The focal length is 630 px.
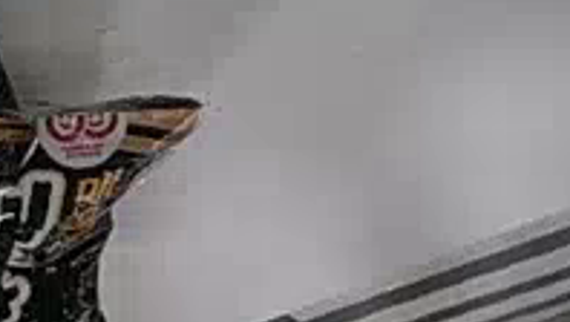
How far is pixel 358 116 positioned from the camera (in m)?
0.336

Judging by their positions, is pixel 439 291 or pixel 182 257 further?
pixel 439 291

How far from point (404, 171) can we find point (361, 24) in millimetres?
157

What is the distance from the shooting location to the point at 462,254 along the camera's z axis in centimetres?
337.3

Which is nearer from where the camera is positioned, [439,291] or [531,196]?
[531,196]

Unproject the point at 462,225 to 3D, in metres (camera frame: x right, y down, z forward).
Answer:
(0.142, 0.053, 0.532)

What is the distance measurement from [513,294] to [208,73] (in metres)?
4.739

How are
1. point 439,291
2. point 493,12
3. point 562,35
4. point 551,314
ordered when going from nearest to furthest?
point 493,12
point 562,35
point 439,291
point 551,314

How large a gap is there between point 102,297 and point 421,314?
4.172m

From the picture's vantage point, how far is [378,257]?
541mm

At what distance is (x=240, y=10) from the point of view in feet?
0.801

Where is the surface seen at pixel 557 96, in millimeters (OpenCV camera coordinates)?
(155, -37, 383)

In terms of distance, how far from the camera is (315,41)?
27.4 centimetres

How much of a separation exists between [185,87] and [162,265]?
0.190m

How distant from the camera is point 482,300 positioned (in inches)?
178.25

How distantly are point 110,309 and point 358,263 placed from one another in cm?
21.0

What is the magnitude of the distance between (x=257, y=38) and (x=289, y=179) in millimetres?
129

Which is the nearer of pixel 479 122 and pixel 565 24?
pixel 565 24

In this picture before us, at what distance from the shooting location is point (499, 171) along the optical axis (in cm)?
45.4

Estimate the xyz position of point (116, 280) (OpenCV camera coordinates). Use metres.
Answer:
(-0.119, 0.084, 0.427)

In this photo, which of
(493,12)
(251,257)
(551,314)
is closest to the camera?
(493,12)

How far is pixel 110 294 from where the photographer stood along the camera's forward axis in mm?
449

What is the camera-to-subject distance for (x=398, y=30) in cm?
28.4
